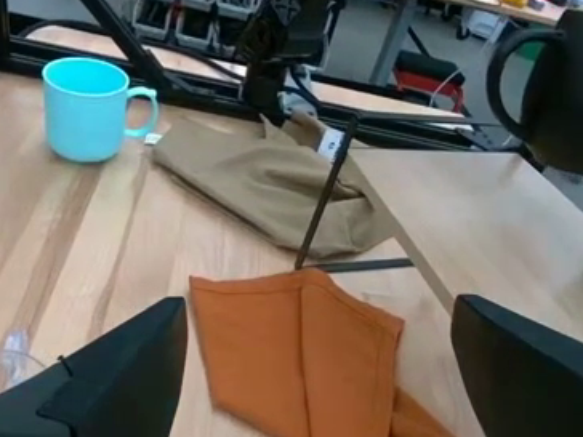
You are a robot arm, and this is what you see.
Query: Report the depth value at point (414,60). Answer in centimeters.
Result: 273.2
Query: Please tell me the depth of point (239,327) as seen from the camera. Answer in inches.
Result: 17.4
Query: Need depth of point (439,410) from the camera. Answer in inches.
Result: 17.1
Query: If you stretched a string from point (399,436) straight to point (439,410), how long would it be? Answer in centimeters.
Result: 6.2
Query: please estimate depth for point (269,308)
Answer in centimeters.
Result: 46.8
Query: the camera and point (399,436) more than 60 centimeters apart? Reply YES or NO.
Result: NO
